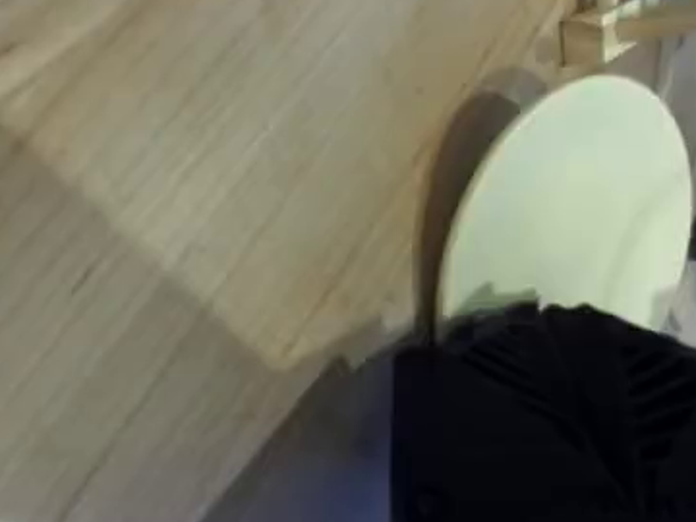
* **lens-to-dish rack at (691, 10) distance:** 0.231 metres
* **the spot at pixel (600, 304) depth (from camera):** 0.214 metres
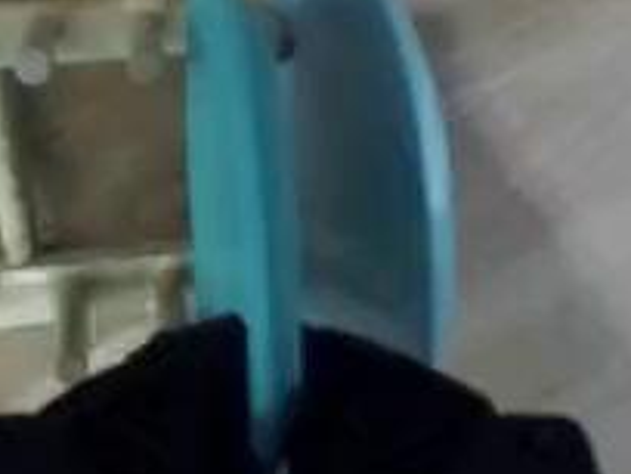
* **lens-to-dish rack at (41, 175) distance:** 0.299 metres
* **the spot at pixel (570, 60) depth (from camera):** 0.316 metres
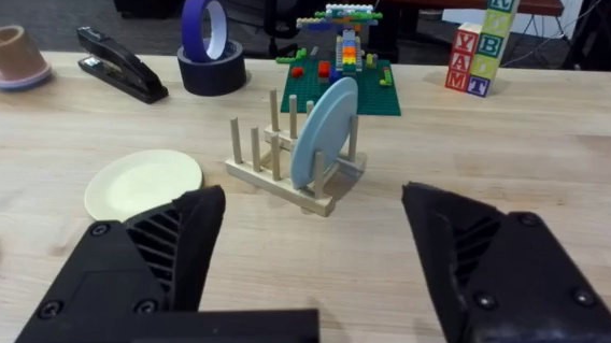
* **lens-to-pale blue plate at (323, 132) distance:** 0.340 metres
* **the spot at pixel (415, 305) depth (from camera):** 0.311 metres
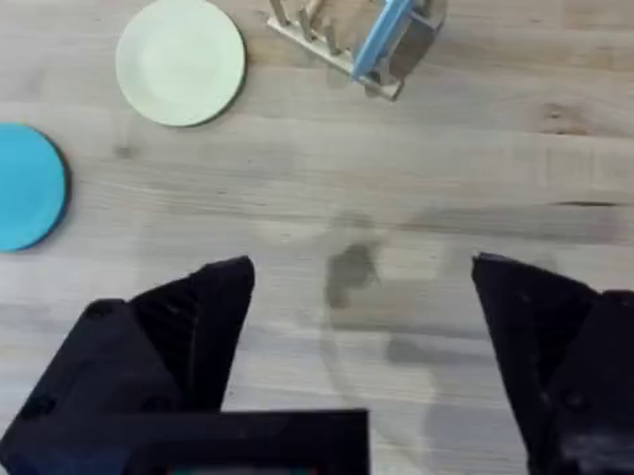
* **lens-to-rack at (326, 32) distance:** 0.406 metres
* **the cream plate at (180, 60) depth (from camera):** 0.439 metres
